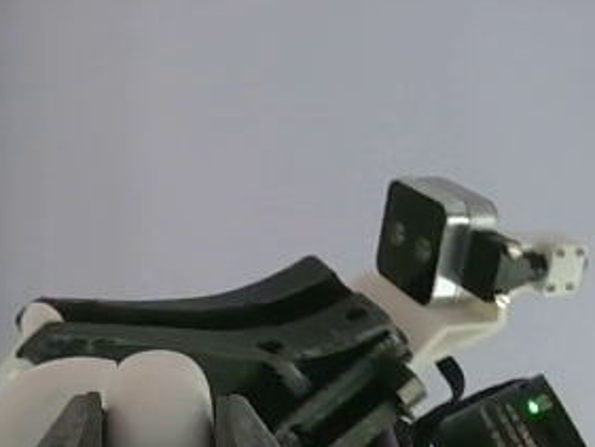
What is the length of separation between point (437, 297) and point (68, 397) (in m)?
0.19

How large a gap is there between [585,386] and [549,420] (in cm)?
67.0

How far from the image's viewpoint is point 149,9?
0.86 meters

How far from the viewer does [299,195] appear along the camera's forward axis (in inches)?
35.07

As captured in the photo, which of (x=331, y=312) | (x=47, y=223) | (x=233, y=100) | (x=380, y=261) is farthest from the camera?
(x=233, y=100)

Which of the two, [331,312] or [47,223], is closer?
[331,312]

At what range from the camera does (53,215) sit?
82.6cm

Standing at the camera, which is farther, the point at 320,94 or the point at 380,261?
the point at 320,94

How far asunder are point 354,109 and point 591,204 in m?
0.29

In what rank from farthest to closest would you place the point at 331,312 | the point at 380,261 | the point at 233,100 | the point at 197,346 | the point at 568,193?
the point at 568,193 → the point at 233,100 → the point at 380,261 → the point at 331,312 → the point at 197,346

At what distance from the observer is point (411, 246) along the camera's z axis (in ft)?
1.07

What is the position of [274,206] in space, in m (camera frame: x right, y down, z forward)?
(-0.026, -0.017, 0.883)

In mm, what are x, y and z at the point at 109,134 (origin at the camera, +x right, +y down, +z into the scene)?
(-194, -92, 845)

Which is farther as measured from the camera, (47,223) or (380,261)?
(47,223)

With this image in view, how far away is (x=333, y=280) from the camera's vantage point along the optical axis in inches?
12.56

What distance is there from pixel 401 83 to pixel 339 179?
12.2cm

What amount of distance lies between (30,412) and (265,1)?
0.79 m

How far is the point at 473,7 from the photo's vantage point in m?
0.95

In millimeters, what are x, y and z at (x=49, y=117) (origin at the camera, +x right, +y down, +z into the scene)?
(-253, -109, 831)

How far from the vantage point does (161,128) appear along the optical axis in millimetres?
859

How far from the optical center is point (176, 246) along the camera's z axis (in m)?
0.86

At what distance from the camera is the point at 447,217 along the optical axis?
0.31m

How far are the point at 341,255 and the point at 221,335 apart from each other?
24.41 inches
